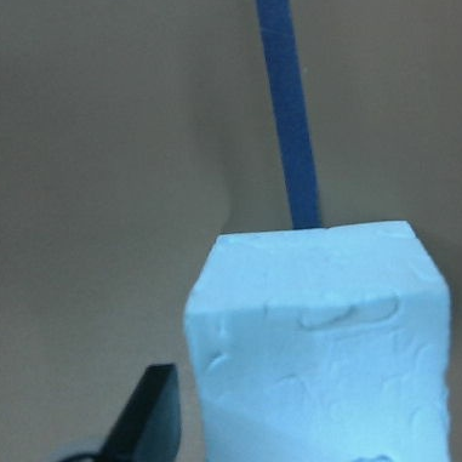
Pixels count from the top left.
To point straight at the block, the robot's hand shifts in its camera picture up.
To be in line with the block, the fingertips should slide 0.8 cm left.
